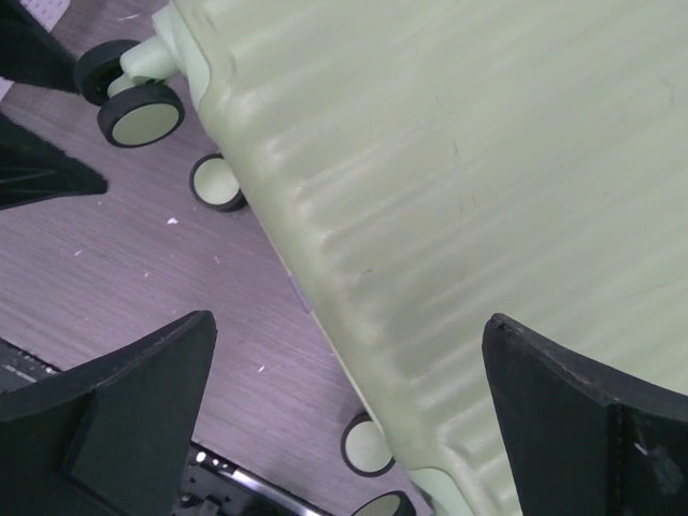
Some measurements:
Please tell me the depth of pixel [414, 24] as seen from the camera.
264 millimeters
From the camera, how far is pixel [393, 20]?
264 millimeters
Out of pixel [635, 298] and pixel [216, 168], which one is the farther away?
pixel [216, 168]
